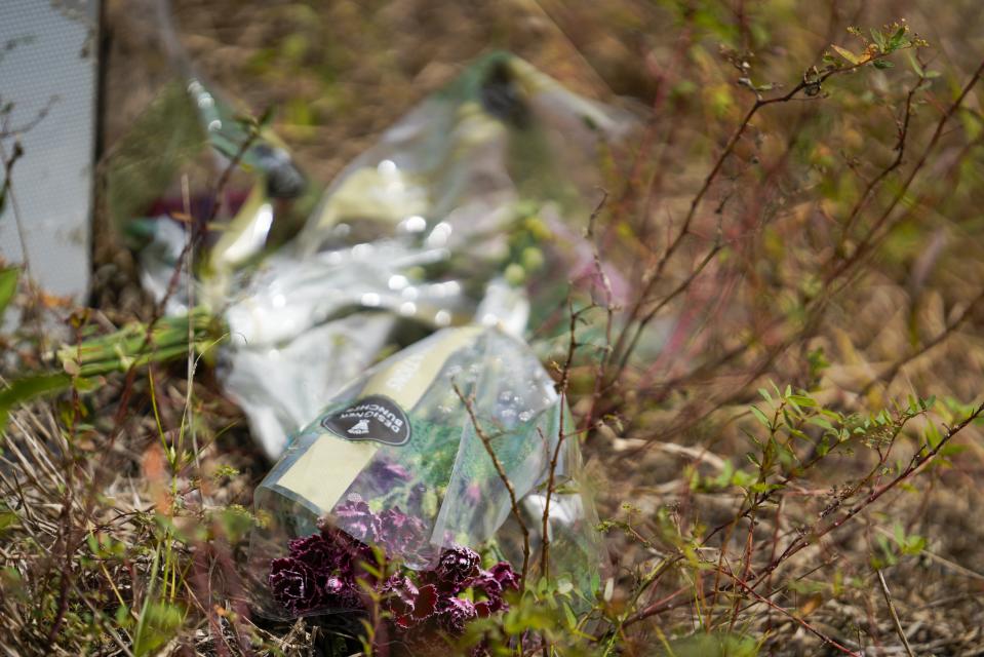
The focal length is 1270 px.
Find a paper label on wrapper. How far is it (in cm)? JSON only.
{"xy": [376, 427], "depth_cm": 99.7}
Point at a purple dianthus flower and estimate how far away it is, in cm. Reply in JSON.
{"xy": [294, 585], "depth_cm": 92.0}
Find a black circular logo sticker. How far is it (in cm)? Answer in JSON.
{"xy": [370, 421], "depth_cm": 100.2}
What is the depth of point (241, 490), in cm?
111.9
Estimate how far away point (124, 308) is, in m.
1.290
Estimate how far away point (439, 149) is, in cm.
139.2
